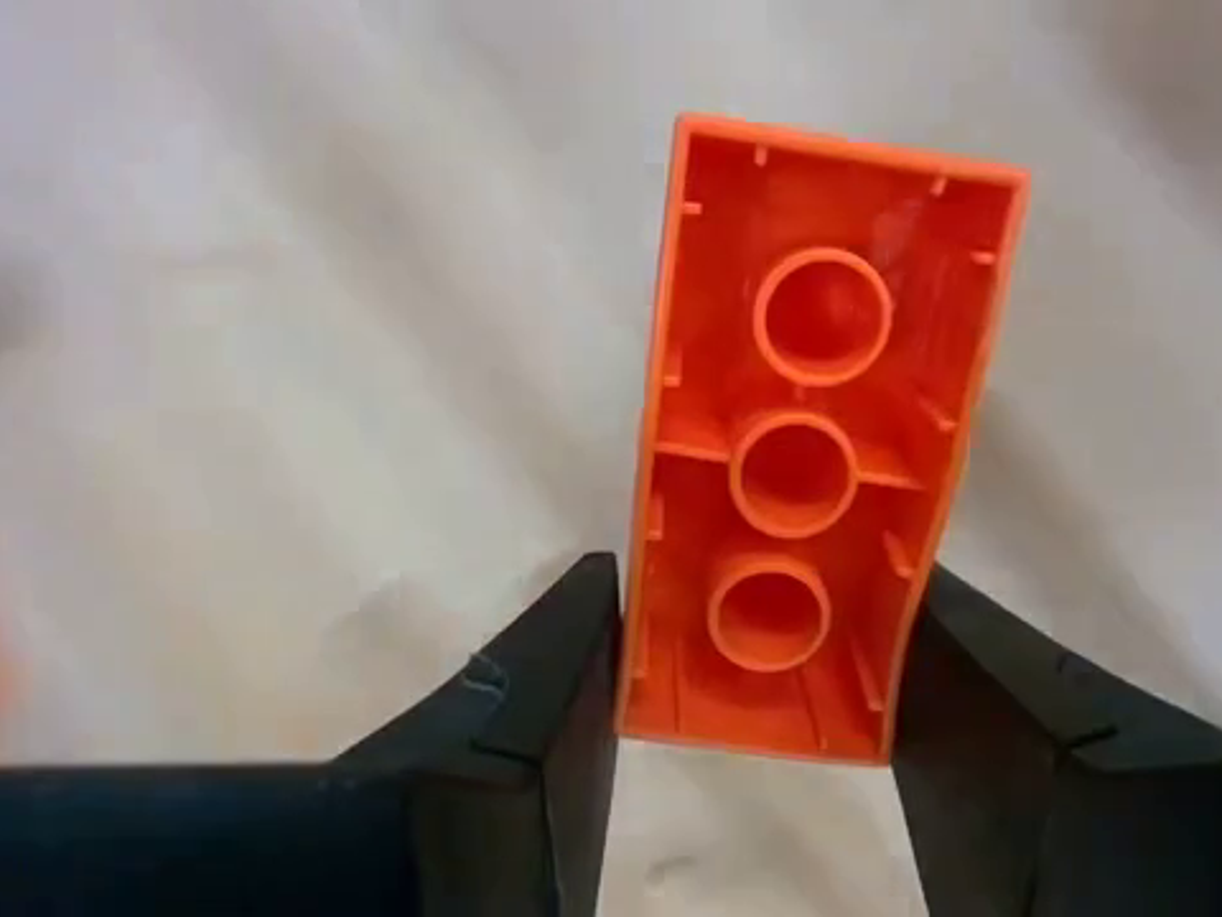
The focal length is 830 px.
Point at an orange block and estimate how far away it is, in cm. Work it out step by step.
Position in the image: (841, 240)
Opposite edges: (766, 752), (853, 144)
Size in the image = √((853 - 766)² + (752 - 144)²) = 614 px
Actual size ≈ 6.3 cm
Depth = focal length · actual size / size in the image = 830 · 6.3 / 614 = 8.5 cm
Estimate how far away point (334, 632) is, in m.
0.225
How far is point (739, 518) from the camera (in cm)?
9.1
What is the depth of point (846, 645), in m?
0.096
